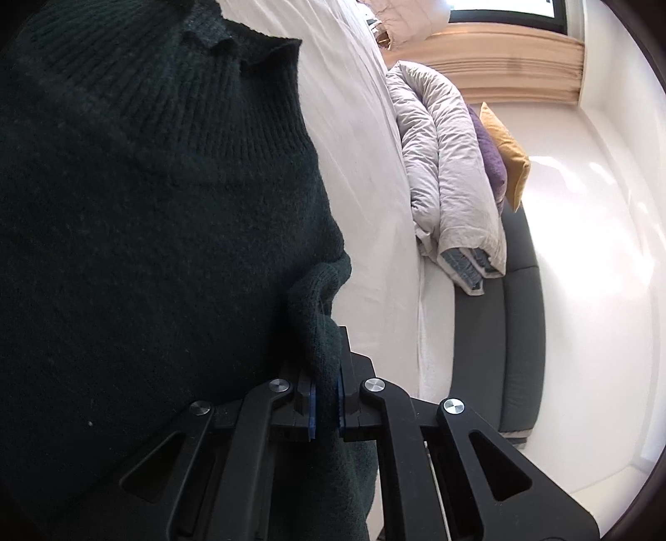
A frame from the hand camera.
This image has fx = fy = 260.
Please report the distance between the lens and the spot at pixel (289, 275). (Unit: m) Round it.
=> Close to 0.13 metres.
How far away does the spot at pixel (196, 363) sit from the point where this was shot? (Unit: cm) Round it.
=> Depth: 8 centimetres.
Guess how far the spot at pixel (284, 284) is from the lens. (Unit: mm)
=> It's about 125 millimetres away.
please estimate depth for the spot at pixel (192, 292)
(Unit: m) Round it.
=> I'd say 0.08 metres.
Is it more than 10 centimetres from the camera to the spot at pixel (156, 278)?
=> no
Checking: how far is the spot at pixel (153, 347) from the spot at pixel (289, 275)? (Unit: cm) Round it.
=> That's roughly 8 centimetres.
